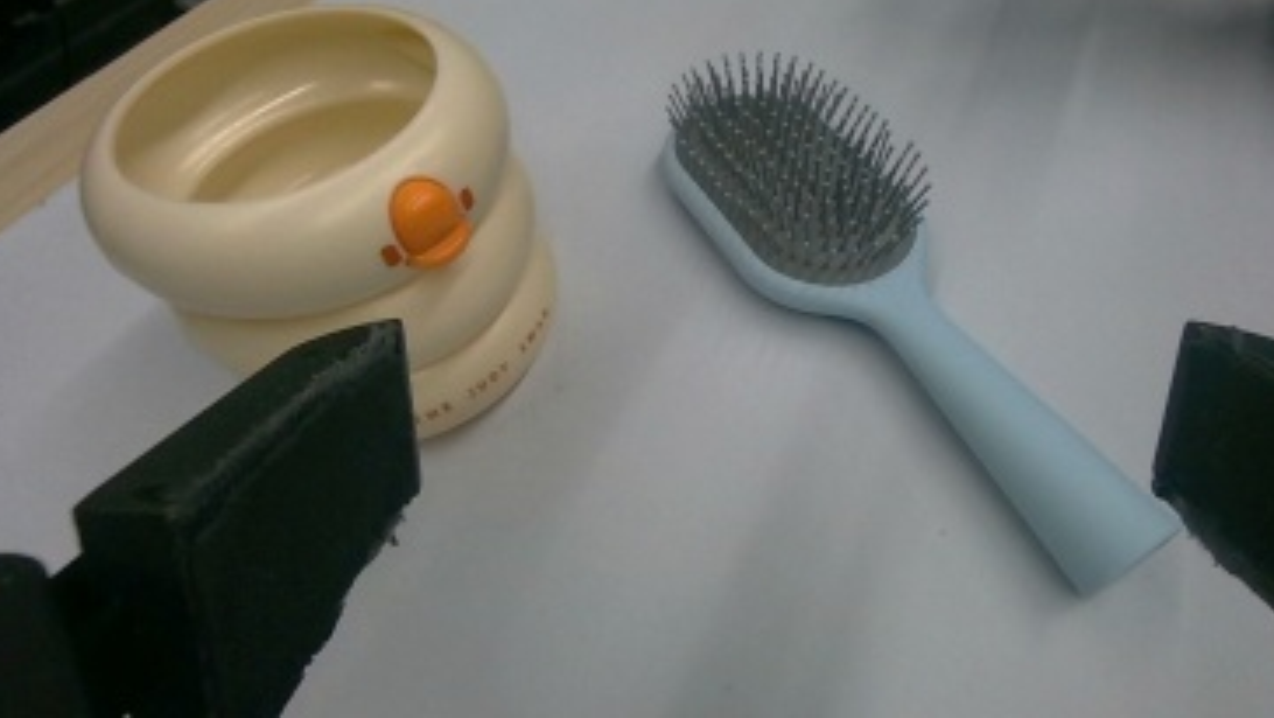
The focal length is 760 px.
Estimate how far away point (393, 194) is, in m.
0.171
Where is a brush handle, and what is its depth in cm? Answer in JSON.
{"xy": [1100, 523], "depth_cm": 19.0}
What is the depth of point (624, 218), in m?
0.296
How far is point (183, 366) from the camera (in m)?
0.260
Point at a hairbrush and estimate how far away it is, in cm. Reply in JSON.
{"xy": [803, 190], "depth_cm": 26.4}
